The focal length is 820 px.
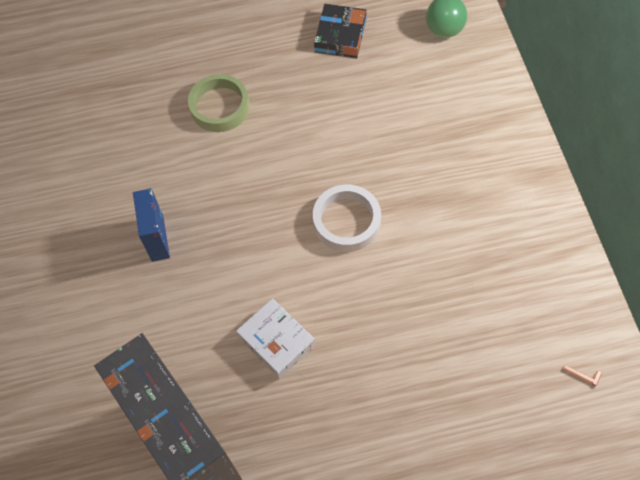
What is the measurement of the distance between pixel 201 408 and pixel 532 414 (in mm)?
433

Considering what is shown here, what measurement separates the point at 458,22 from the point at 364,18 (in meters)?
0.152

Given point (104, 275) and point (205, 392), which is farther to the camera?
point (104, 275)

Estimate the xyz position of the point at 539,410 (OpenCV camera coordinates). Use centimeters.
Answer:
(28.6, 22.2, 107.1)

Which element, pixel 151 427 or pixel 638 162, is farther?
pixel 638 162

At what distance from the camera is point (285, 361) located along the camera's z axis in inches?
42.58

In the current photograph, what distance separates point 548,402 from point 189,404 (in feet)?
1.578

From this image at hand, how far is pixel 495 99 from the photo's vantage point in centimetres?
129.0

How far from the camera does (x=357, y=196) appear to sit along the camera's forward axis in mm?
1204

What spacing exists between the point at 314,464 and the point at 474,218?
1.379ft

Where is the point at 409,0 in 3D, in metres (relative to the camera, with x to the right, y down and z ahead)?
(0.150, -0.403, 1.384)

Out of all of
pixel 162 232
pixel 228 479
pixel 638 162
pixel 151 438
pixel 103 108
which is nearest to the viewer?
pixel 151 438

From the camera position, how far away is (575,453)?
3.431 feet

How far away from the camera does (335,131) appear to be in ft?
4.172

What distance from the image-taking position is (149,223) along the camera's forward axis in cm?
111.3

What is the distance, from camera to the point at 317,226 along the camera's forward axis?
1172mm

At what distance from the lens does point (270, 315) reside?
1.111 meters

